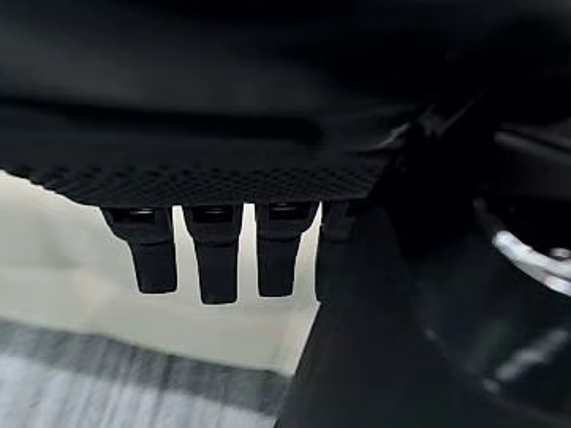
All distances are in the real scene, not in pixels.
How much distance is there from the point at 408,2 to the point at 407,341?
42 millimetres

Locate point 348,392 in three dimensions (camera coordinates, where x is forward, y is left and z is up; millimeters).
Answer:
(77, -10, -29)

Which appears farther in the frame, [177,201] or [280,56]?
[177,201]

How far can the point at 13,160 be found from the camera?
0.072m

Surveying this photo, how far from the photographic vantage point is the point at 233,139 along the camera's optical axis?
69 mm

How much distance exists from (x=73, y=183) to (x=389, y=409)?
6.3 centimetres

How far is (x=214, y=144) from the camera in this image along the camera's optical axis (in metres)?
0.070

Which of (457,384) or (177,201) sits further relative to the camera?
(177,201)

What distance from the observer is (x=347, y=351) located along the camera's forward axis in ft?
0.259

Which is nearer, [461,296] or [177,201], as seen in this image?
[461,296]

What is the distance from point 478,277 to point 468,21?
0.095ft

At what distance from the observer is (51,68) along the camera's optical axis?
0.061m

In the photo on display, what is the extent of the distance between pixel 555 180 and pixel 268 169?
1.56 inches

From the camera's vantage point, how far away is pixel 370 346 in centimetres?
7.3

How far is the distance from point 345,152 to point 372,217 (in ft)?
0.036

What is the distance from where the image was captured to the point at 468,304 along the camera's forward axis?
0.060m

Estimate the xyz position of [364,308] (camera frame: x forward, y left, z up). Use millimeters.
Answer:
(76, -12, -15)

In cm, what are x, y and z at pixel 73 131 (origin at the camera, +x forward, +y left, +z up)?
(6.8, 3.1, 1.2)

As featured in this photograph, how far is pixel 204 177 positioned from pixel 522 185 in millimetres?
47

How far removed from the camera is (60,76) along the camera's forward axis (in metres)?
0.062

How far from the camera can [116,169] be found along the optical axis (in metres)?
0.075
